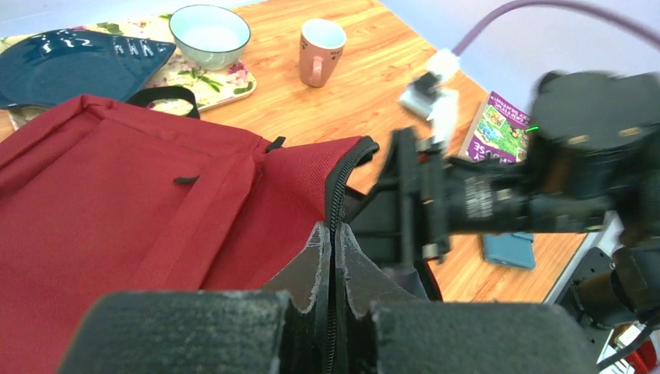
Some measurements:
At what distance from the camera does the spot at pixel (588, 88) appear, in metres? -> Looks like 0.176 metres.
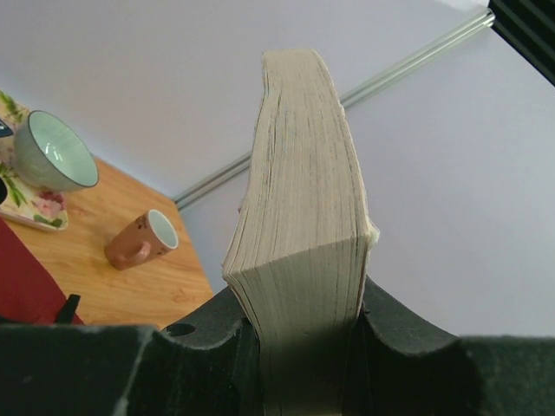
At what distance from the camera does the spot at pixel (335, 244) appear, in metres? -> Looks like 0.073 metres.
